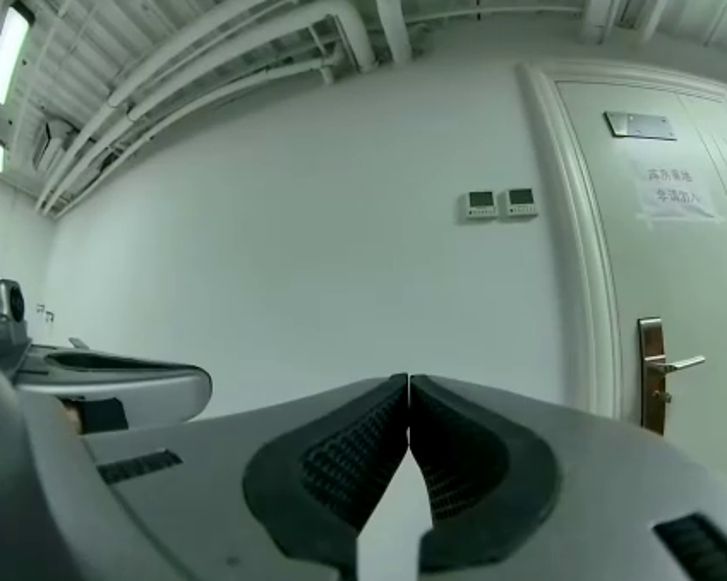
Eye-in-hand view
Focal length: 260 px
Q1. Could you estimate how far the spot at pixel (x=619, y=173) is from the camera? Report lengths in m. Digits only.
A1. 0.511

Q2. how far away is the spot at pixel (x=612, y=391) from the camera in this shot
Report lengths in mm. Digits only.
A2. 463

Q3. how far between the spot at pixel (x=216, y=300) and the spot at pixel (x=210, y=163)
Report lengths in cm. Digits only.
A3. 78.1

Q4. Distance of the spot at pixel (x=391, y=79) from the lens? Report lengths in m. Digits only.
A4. 0.893

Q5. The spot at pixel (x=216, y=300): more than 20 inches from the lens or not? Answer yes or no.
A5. Yes.

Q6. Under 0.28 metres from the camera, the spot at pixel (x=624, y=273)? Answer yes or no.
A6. No.

